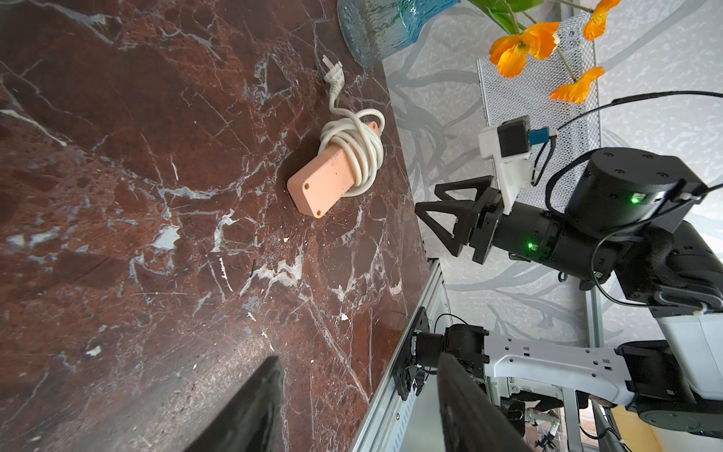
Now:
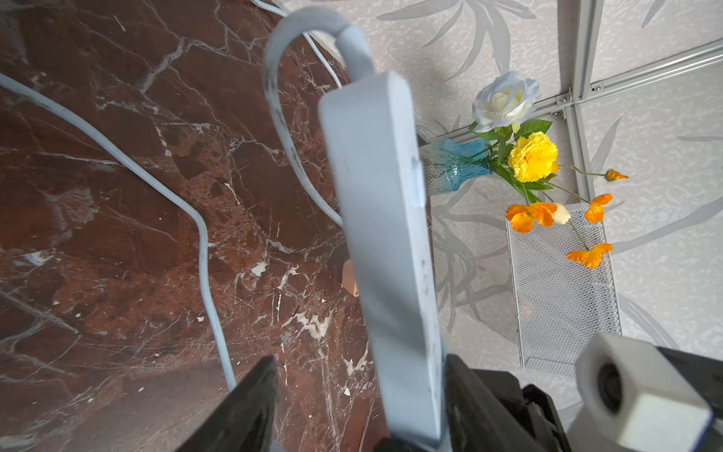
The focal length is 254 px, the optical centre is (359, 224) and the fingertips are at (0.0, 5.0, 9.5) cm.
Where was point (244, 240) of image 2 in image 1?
[114, 205]
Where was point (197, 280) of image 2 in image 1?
[47, 305]
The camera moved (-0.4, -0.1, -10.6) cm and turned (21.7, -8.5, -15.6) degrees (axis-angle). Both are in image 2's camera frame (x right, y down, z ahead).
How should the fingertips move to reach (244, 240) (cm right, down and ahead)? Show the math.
Match in image 1: (114, 205)
Lens distortion: small
Without the rotation = (114, 205) rotated by (-21.7, 8.5, 15.6) degrees = (178, 244)
Disparity in x = 178 - 244 = -66 px
Pixels from centre = 178 - 359 = -181 px
Depth = (focal length * move right - pixels from centre * move ahead) / disparity = (254 * (-0.4) - (-181) * (-10.6)) / (-66) = (-101.6 - 1918.6) / (-66) = -2020.2 / (-66) = 30.6 cm
Right of the camera ≈ -13.9 cm
Down from the camera ≈ 1.7 cm
From the fingertips = (right, down, depth) - fingertips = (-13.9, 1.7, 30.6) - (0.0, 5.0, 9.5) = (-13.9, -3.3, 21.1) cm
Would closing now pinch that exact spot? no
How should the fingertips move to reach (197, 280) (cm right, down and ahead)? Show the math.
Match in image 1: (47, 305)
Lens distortion: small
Without the rotation = (47, 305) rotated by (-21.7, 8.5, 15.6) degrees = (75, 317)
Disparity in x = 75 - 197 = -122 px
Pixels from centre = 75 - 359 = -284 px
Depth = (focal length * move right - pixels from centre * move ahead) / disparity = (254 * (-0.4) - (-284) * (-10.6)) / (-122) = (-101.6 - 3010.4) / (-122) = -3112 / (-122) = 25.5 cm
Right of the camera ≈ -16.4 cm
Down from the camera ≈ 5.3 cm
From the fingertips = (right, down, depth) - fingertips = (-16.4, 5.3, 25.5) - (0.0, 5.0, 9.5) = (-16.4, 0.3, 16.0) cm
Would closing now pinch that exact spot? no
